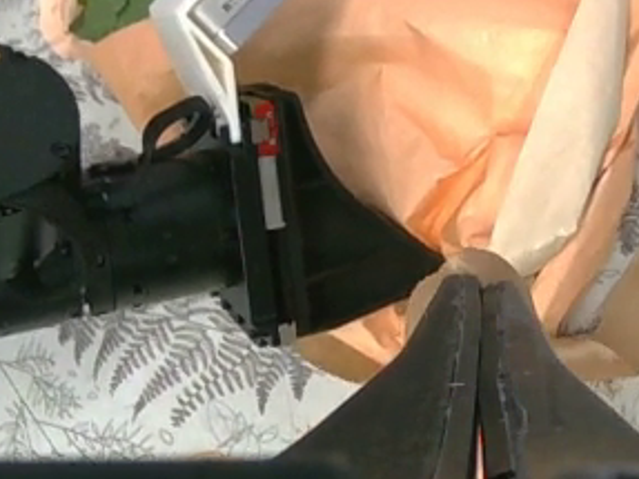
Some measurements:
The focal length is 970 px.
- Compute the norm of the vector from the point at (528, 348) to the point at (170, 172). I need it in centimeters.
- Approx. 28.2cm.
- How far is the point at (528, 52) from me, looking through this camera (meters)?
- Approx. 0.381m.
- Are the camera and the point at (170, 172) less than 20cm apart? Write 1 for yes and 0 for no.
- 0
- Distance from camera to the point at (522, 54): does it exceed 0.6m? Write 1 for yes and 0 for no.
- 0
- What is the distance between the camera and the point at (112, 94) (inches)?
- Approx. 21.3in.
